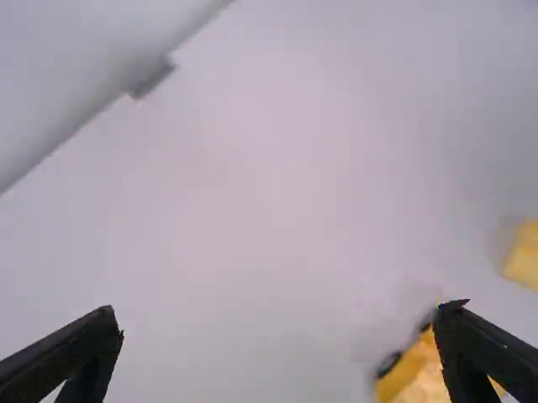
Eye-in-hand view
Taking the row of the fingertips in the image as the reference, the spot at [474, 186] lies above it.
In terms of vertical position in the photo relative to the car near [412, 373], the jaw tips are further up.
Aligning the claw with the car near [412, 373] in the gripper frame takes 9.2 cm right and 12.8 cm down.
